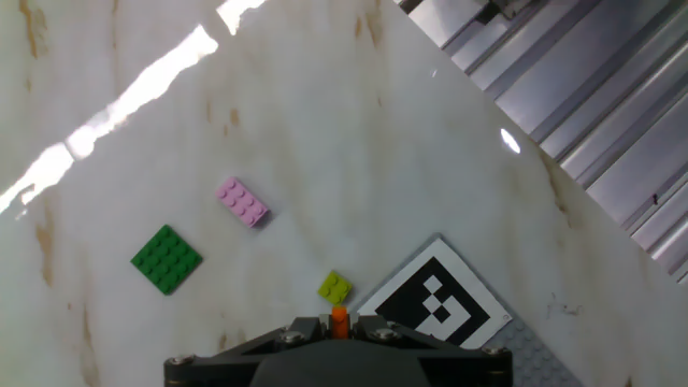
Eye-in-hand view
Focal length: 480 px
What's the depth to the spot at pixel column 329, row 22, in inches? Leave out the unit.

12.4

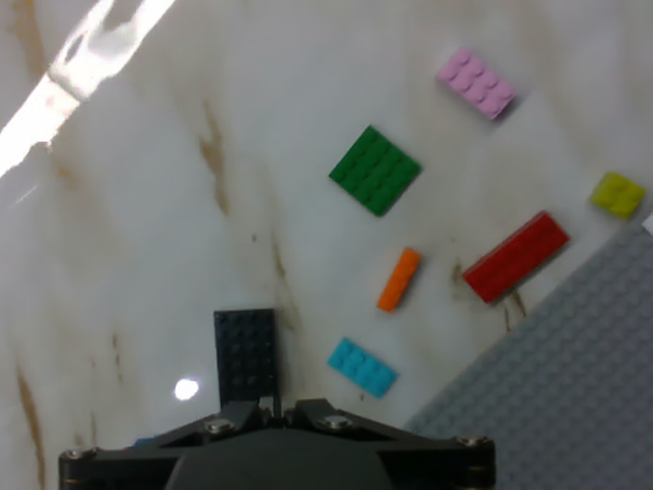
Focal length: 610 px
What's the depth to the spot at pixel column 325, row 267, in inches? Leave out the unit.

12.1

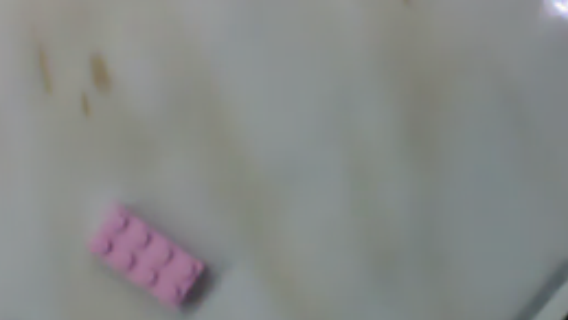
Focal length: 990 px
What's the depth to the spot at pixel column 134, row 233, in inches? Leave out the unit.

11.3

